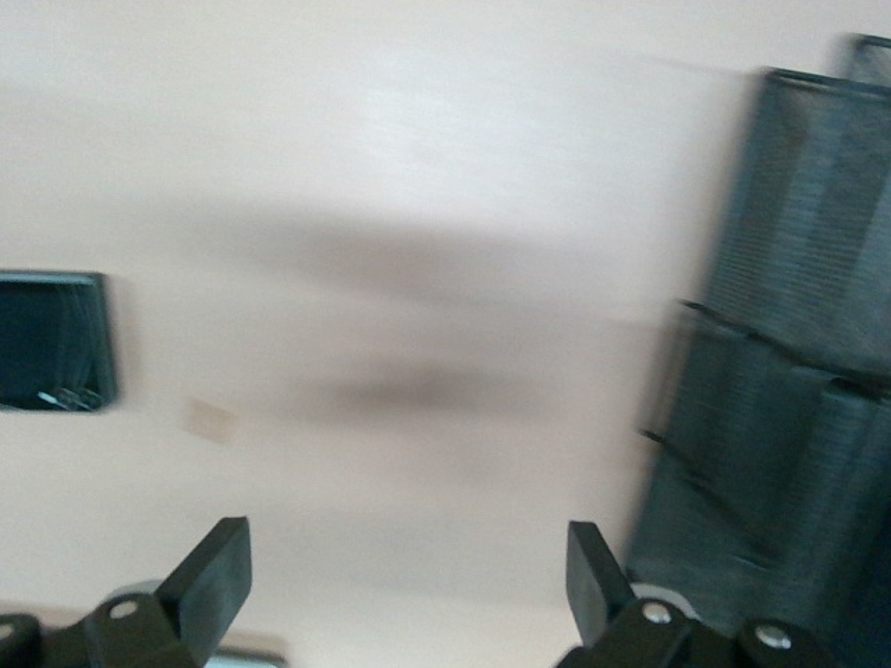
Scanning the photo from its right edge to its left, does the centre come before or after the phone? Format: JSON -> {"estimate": "before"}
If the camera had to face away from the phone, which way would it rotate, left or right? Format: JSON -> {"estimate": "right"}
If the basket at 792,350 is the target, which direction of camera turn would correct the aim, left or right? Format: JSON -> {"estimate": "right"}
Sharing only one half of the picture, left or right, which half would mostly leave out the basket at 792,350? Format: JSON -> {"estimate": "left"}
